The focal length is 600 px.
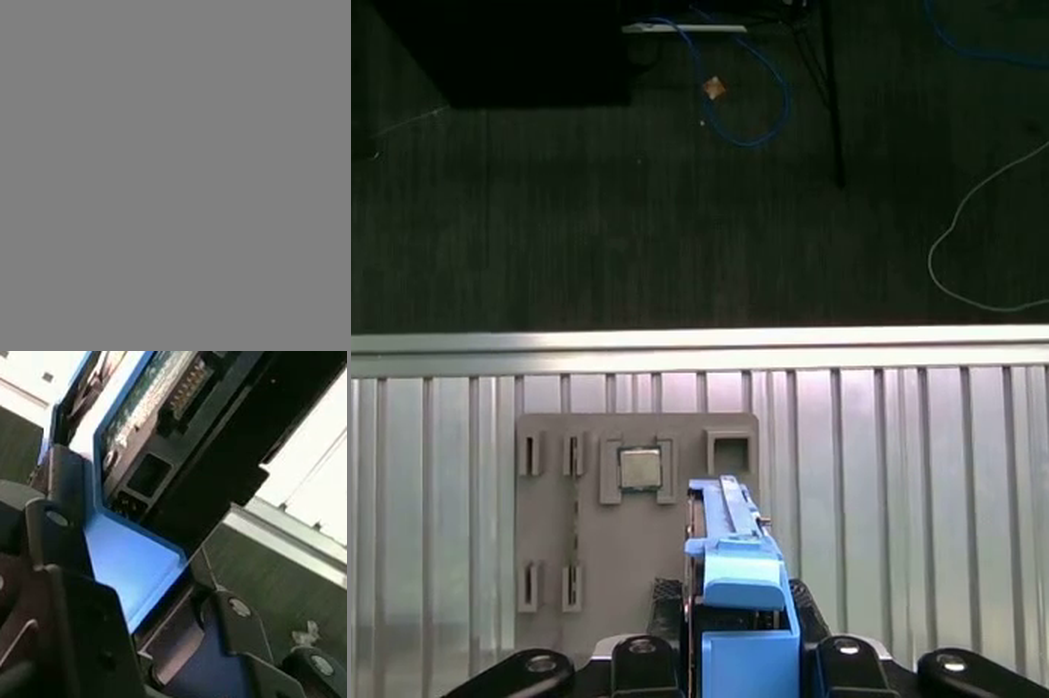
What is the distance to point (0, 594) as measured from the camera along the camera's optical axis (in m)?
0.109

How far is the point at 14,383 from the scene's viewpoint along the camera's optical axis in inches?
19.05

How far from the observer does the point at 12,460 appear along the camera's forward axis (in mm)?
1378

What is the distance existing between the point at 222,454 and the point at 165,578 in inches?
1.25

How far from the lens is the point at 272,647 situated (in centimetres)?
171.9

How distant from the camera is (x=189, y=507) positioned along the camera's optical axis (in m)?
0.138

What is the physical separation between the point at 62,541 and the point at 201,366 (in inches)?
1.82

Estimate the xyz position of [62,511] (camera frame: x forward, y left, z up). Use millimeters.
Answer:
(120, 23, 3)

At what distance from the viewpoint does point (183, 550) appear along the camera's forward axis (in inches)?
5.57

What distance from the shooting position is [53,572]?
94 millimetres

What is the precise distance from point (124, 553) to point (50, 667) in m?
0.061

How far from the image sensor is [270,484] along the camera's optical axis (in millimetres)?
553

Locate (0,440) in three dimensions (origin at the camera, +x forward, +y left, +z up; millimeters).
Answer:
(1352, 400, 195)

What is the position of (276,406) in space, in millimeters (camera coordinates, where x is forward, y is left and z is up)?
(126, -20, 23)

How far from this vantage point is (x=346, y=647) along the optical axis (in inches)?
68.46

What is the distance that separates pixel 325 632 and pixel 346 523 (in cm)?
119.4

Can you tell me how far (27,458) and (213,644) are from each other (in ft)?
4.327
